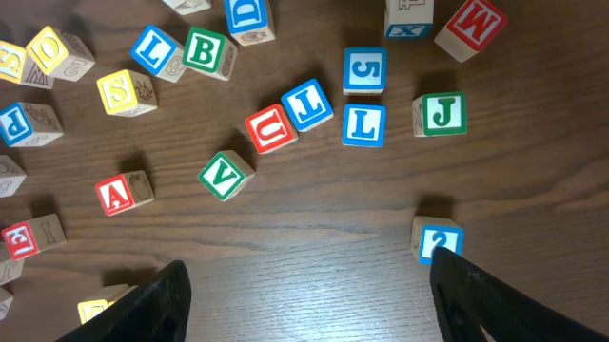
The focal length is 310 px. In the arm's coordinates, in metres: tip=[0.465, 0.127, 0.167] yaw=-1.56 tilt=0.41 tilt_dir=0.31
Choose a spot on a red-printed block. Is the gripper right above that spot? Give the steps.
Red-printed block: at (269, 126)
Where the gripper would land: (328, 203)
Gap right in the picture ≈ -0.042 m
Gap up in the picture ≈ 0.062 m
Picture right, in the arm's axes = (cos(yaw), sin(yaw)) = (cos(-1.56), sin(-1.56)) = (0.011, -1.000)
Picture up, in the arm's axes = (-sin(yaw), cos(yaw)) = (1.000, 0.011)
Move = gap right × picture right + gap up × picture up = -0.042 × (0.011, -1.000) + 0.062 × (1.000, 0.011) = (0.062, 0.043) m
New position = tip + move = (0.465, 0.127) + (0.062, 0.043) = (0.527, 0.170) m
Distance to move = √(0.062² + 0.043²) = 0.075 m
Lined up (within 0.02 m)? 0.075 ≥ 0.02, so no
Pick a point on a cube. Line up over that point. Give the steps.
Cube: at (126, 89)
Where the gripper would land: (328, 203)
Gap right in the picture ≈ -0.161 m
Gap up in the picture ≈ 0.094 m
Picture right, in the arm's axes = (cos(yaw), sin(yaw)) = (cos(-1.56), sin(-1.56)) = (0.011, -1.000)
Picture up, in the arm's axes = (-sin(yaw), cos(yaw)) = (1.000, 0.011)
Move = gap right × picture right + gap up × picture up = -0.161 × (0.011, -1.000) + 0.094 × (1.000, 0.011) = (0.092, 0.162) m
New position = tip + move = (0.465, 0.127) + (0.092, 0.162) = (0.557, 0.289) m
Distance to move = √(0.092² + 0.162²) = 0.186 m
Lined up before the move (within 0.02 m)? 0.186 ≥ 0.02, so no
